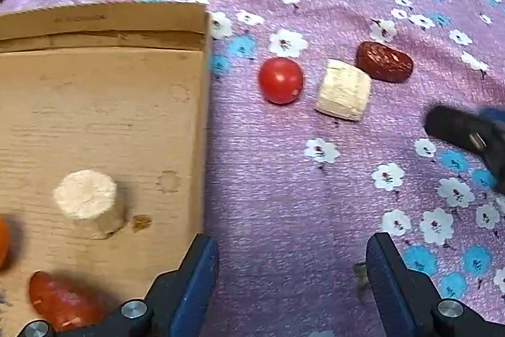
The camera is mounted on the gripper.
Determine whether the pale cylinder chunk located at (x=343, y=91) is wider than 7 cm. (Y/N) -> N
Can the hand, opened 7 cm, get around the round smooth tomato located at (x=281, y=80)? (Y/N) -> Y
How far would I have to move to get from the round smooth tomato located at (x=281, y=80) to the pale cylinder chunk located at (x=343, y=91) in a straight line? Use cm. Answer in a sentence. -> In the real scene, the round smooth tomato located at (x=281, y=80) and the pale cylinder chunk located at (x=343, y=91) are separated by 3.9 cm, point to point.
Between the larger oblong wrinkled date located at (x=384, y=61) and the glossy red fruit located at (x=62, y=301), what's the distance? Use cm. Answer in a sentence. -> The distance of the larger oblong wrinkled date located at (x=384, y=61) from the glossy red fruit located at (x=62, y=301) is about 24.2 cm.
